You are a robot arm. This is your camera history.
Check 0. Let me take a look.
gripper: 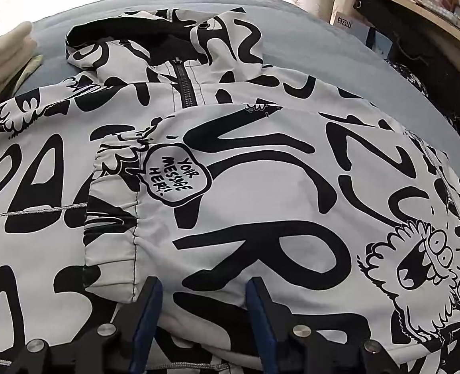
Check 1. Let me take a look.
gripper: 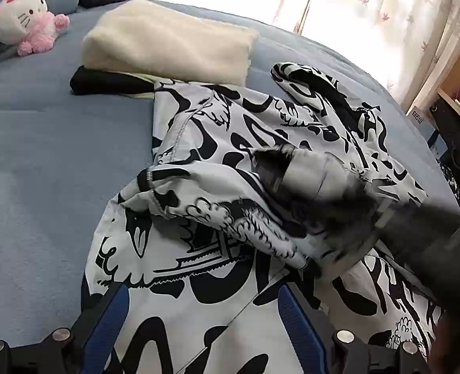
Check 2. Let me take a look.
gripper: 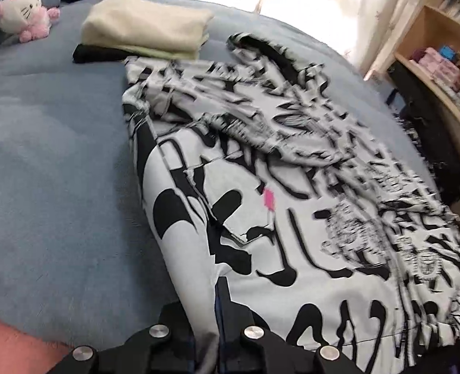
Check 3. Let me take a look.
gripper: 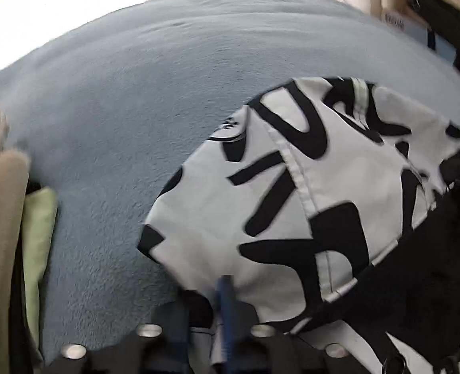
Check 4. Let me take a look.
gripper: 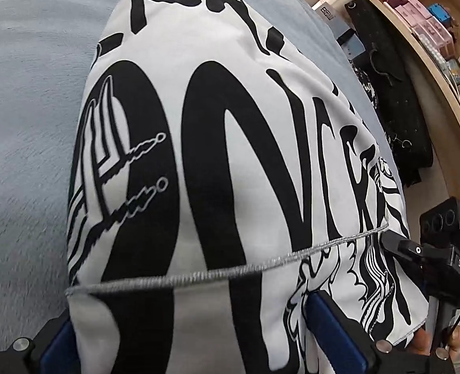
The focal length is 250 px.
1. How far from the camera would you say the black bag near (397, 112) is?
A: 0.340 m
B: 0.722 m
B
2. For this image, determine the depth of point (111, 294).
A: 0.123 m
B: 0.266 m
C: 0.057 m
C
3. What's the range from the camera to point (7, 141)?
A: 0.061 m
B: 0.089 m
B
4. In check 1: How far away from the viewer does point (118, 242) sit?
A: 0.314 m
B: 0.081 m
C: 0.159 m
C
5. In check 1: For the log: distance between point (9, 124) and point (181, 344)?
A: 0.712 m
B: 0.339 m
B
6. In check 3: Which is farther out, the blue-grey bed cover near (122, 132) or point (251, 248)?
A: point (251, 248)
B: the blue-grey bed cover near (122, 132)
B
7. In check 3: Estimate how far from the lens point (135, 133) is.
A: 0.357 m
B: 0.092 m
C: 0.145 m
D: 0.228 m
C
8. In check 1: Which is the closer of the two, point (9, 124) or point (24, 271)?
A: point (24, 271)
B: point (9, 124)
A
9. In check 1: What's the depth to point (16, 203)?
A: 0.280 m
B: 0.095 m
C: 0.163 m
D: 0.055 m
C
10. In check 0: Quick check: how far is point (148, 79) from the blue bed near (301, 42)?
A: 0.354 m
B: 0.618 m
A
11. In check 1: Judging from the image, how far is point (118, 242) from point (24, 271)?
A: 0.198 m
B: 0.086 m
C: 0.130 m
B
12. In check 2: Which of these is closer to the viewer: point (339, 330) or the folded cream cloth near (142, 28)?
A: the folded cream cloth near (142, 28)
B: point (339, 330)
B
